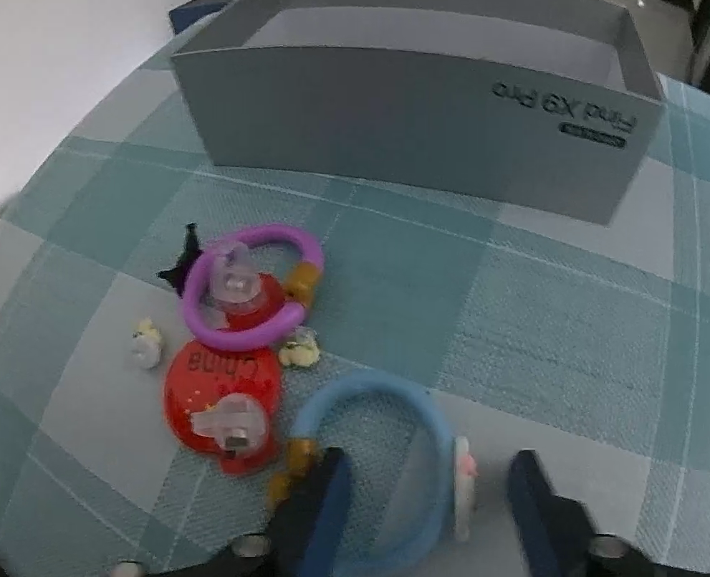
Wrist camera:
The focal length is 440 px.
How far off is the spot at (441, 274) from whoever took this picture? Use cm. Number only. 15.3
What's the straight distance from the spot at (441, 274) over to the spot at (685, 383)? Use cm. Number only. 9.6
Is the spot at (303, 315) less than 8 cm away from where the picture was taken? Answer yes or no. No
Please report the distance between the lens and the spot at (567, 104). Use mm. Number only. 120
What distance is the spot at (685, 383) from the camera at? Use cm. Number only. 11.7
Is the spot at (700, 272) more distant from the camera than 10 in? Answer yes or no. No
